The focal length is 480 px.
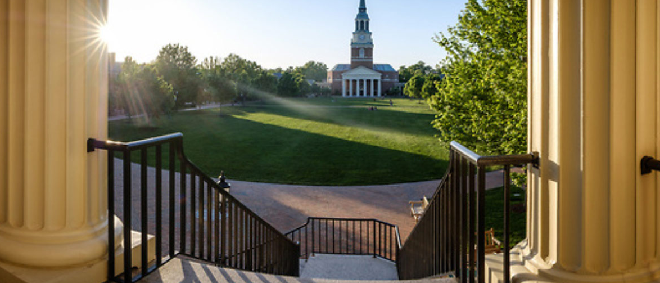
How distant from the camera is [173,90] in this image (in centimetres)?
4668

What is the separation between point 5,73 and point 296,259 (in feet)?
20.1

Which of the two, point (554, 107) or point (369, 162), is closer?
point (554, 107)

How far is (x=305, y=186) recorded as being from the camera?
842 inches

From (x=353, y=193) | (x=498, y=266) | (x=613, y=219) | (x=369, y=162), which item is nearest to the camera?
(x=613, y=219)

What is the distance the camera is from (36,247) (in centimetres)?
303

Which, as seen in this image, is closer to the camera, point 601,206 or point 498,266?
point 601,206

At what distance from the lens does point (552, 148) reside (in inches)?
95.4

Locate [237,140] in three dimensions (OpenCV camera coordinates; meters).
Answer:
(-7.52, -0.09, 38.98)

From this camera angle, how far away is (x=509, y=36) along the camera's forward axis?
12402 millimetres

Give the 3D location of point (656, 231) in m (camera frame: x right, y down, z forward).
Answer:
(1.66, 0.46, 2.41)

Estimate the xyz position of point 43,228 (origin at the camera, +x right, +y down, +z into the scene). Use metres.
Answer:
(-1.82, 0.55, 3.06)

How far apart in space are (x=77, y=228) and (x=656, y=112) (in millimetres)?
3407

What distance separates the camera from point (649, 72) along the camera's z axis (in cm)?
231

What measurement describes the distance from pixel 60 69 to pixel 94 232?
1069 mm

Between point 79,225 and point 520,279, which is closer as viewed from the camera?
point 520,279

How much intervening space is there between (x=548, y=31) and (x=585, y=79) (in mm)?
346

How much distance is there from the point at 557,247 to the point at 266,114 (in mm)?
62518

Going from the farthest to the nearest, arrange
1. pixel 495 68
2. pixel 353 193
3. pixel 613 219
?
pixel 353 193 > pixel 495 68 > pixel 613 219

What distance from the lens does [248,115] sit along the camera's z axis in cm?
6255

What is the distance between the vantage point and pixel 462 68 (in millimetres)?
14075

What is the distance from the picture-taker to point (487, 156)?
255 centimetres

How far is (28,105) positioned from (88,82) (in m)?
0.37
